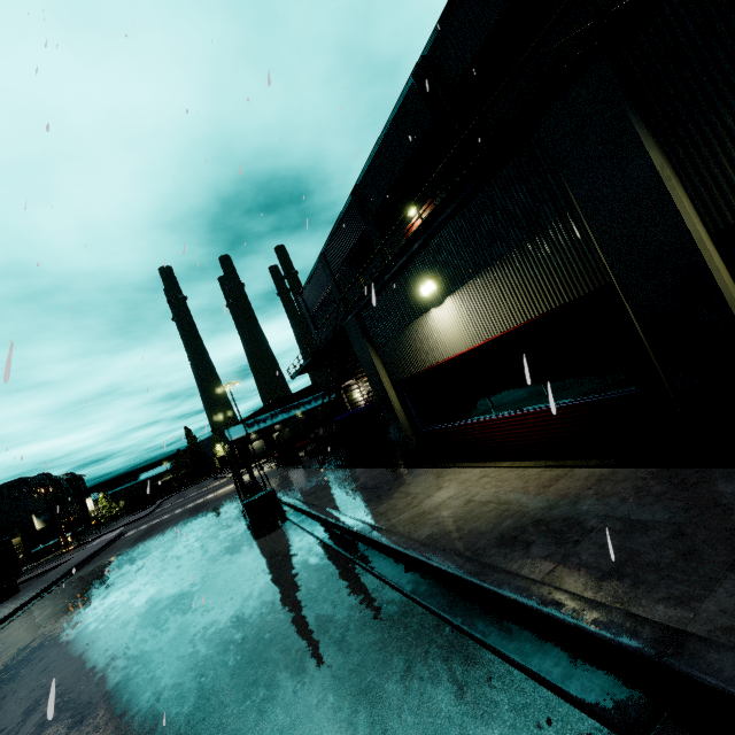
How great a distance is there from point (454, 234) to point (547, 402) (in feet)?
11.9

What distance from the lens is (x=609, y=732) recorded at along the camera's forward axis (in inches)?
93.0

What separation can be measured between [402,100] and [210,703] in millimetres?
21787

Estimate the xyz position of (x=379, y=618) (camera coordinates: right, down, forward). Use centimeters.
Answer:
(15, 316, 462)

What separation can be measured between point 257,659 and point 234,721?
38.3 inches

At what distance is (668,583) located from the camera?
2945mm

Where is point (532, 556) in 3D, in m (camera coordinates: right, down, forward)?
(1.83, 2.09, 4.07)

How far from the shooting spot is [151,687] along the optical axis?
5340 mm

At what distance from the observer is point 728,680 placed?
2.10 meters

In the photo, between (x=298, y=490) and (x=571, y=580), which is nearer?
(x=571, y=580)

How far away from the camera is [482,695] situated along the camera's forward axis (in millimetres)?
2990

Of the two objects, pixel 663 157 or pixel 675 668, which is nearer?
pixel 675 668

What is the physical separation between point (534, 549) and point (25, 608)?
23383 millimetres

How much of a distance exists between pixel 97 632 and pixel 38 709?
308 centimetres

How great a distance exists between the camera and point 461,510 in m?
6.16

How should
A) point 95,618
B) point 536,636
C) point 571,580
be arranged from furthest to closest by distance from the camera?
point 95,618 > point 571,580 > point 536,636

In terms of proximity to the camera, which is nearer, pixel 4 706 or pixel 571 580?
pixel 571 580

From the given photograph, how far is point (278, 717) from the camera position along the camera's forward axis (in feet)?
12.2

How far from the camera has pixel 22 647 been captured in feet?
34.8

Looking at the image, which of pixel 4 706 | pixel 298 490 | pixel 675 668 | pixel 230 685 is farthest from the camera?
pixel 298 490

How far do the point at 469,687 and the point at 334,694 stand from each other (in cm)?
144

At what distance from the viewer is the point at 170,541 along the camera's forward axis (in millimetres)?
18594

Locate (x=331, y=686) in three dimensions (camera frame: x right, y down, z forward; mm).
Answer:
(-376, 3311, 3818)
